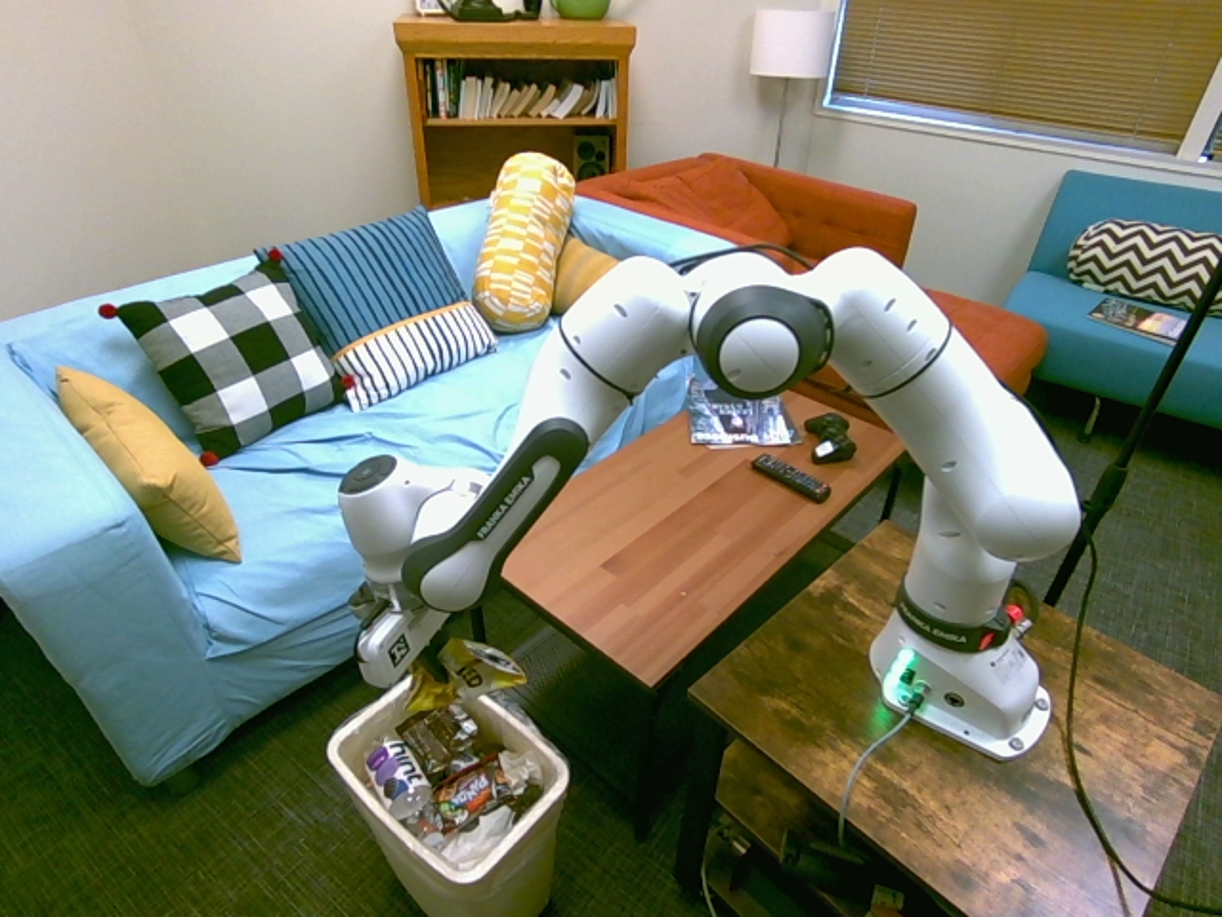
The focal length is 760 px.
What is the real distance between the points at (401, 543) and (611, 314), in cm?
35.6
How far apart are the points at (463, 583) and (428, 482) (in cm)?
13.3
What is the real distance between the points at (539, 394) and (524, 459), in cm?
6.7
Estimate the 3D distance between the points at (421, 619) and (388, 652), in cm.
6.2
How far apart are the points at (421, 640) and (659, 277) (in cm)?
53.9
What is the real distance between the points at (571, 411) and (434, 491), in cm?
20.7
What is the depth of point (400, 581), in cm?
87.6
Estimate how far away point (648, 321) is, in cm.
71.5
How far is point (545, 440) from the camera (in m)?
0.732
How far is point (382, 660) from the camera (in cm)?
87.9
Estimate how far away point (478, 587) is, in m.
0.781
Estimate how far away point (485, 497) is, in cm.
75.1
